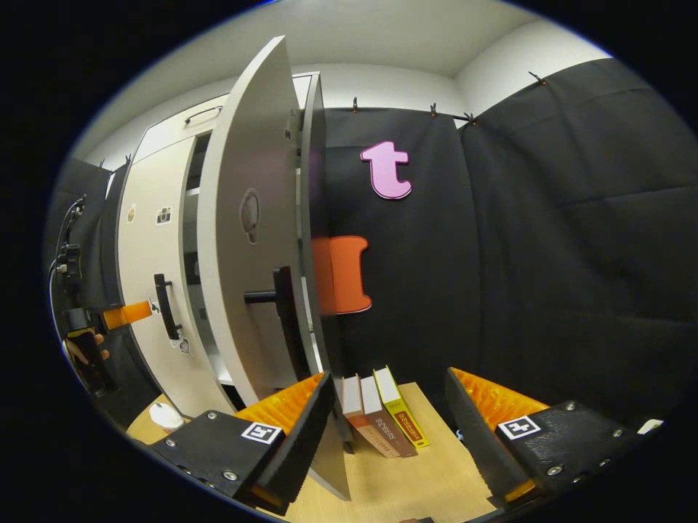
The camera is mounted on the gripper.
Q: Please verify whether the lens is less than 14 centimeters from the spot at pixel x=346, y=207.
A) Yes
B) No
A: B
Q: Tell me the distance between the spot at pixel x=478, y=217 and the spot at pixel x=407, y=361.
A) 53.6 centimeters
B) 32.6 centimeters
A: B
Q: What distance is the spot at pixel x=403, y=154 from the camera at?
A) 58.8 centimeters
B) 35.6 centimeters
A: B
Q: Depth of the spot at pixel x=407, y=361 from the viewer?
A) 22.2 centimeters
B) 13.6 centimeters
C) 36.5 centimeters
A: C
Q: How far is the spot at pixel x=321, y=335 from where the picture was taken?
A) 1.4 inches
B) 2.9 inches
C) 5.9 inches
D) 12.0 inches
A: C
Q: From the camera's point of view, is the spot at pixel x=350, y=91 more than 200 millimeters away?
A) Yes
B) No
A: A
